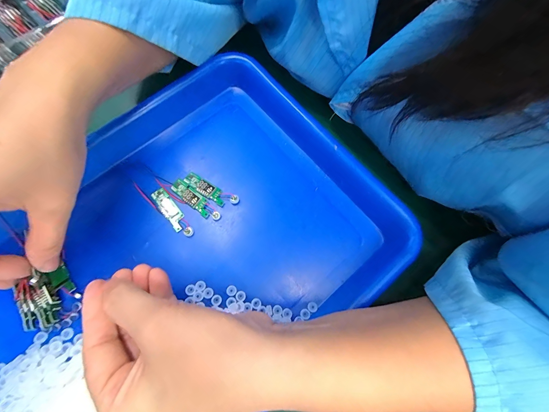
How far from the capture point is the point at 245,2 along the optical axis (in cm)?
23.1

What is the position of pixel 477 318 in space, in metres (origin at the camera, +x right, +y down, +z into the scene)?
(0.113, 0.063, 0.144)

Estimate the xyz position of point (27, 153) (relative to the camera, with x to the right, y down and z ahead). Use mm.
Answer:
(-129, -27, 136)

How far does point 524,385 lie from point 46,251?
27.7 cm

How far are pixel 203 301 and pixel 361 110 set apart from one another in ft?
0.642

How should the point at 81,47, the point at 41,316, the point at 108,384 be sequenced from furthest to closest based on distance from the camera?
the point at 41,316 → the point at 81,47 → the point at 108,384

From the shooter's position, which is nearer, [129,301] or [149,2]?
[129,301]

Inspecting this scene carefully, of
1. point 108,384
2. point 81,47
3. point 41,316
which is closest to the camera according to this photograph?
point 108,384

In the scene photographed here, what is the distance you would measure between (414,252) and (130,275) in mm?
201

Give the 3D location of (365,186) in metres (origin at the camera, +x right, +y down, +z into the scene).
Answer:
(0.088, -0.018, 0.252)

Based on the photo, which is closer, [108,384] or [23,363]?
[108,384]

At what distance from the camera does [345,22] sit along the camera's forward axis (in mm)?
172

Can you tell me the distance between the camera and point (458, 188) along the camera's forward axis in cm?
18.3

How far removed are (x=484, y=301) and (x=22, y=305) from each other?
308mm

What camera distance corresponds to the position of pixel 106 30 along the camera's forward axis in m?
0.177

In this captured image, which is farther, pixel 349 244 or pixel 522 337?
pixel 349 244

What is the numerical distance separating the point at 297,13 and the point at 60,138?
0.576ft

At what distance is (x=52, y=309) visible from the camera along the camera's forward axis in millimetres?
193

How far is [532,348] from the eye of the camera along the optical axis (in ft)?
0.430

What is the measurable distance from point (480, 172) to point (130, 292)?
20.9 centimetres

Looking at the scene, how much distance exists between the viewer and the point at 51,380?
0.181 metres

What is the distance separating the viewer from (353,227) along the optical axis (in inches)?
9.44

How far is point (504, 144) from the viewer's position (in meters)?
0.136
